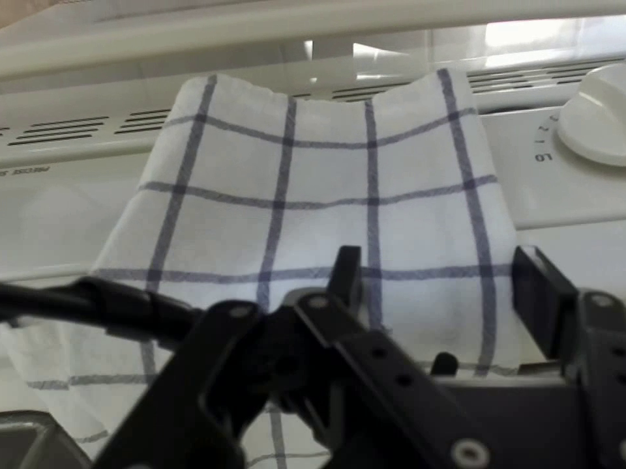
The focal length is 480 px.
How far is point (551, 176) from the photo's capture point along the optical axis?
199mm

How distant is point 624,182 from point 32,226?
0.852 feet

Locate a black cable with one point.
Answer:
(32,300)

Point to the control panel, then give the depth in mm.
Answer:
(586,196), 188 mm

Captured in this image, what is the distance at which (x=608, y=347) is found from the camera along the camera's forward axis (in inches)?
3.73

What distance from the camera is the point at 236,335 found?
0.351 feet

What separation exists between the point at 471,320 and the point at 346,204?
71 mm

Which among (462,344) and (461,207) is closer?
(462,344)

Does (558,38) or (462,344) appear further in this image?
(558,38)

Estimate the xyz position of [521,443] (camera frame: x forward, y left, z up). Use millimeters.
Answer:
(79, -36, -36)

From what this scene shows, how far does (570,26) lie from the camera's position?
290 mm

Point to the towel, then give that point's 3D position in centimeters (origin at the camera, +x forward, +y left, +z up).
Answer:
[325, 170], at (21.5, -0.6, 2.9)

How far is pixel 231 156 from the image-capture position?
216 mm

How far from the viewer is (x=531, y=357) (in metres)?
0.15

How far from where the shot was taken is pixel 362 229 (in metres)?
0.18

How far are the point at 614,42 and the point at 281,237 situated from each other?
247 millimetres

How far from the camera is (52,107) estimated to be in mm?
331

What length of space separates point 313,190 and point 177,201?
0.06m

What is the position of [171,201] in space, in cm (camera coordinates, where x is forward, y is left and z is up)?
(19.8, 5.6, 1.3)

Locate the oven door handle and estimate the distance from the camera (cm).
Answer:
(325, 23), 24.5 cm

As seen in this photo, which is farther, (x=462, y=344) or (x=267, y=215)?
(x=267, y=215)
